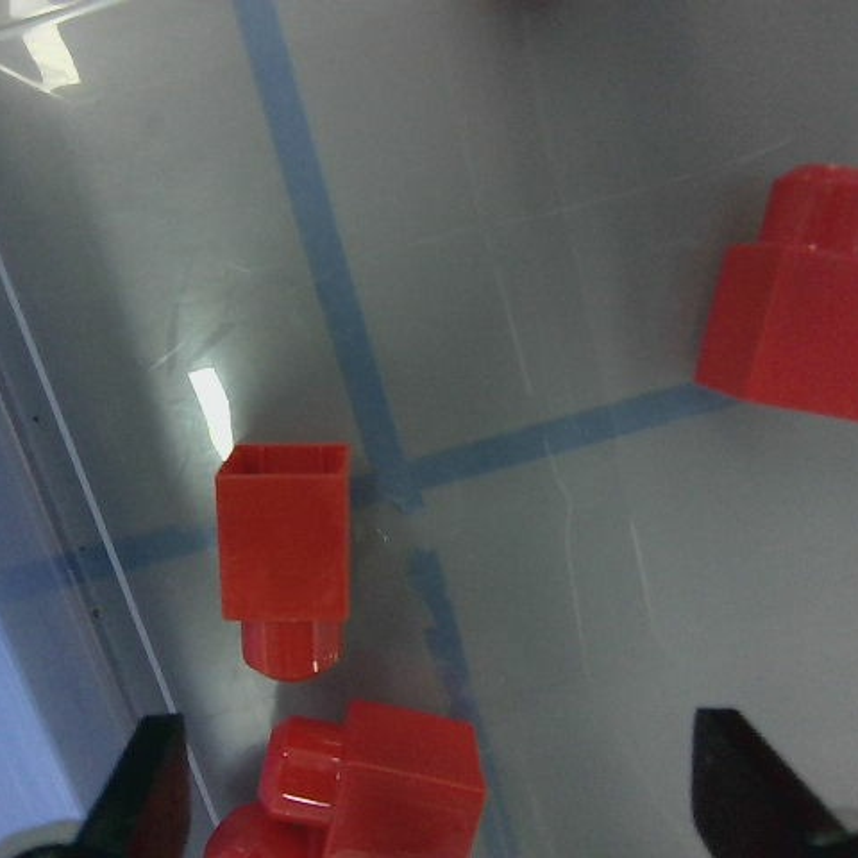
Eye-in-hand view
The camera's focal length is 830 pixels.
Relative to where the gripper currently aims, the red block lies 1.2 centimeters left and 3.6 centimeters down.
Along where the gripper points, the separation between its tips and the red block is 4.7 centimeters.
